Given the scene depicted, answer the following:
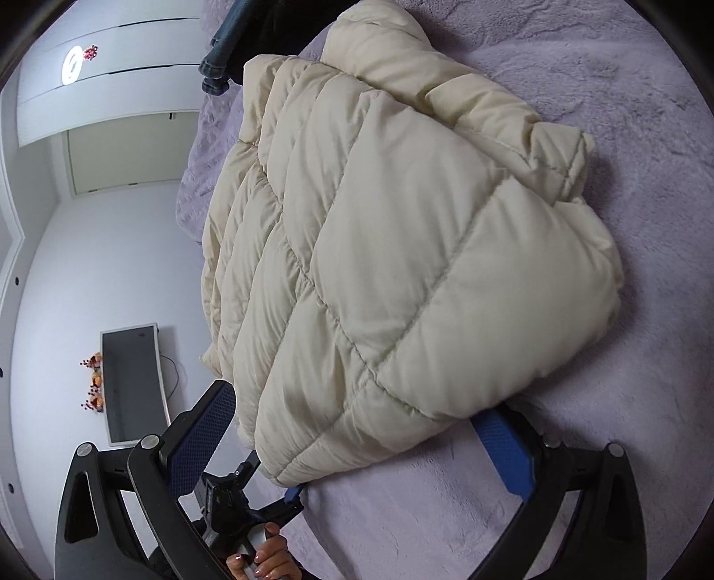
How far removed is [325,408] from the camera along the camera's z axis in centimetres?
10.5

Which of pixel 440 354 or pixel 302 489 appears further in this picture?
pixel 302 489

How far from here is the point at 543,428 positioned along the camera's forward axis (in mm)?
71

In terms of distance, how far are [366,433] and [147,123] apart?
9.441 feet

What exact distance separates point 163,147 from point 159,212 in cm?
68.5

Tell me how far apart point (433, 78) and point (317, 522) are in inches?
17.90

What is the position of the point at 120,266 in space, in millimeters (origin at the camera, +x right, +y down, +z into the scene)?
(-1829, -298, 1602)

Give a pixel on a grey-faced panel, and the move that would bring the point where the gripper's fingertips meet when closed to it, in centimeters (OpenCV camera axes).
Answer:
(132, 384), offset (-129.3, 43.8, 106.4)

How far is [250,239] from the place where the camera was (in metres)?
0.146

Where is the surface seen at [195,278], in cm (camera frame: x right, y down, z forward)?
(-120.3, -20.0, 188.0)

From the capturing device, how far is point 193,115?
177.4 centimetres

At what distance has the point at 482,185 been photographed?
50 mm

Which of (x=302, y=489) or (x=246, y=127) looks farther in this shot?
(x=302, y=489)

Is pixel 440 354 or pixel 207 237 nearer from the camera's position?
pixel 440 354

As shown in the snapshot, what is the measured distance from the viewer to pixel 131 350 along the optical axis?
50.85 inches

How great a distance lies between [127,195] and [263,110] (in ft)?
10.049

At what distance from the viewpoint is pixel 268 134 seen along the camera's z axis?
0.134 m

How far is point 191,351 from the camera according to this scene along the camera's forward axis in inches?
61.79
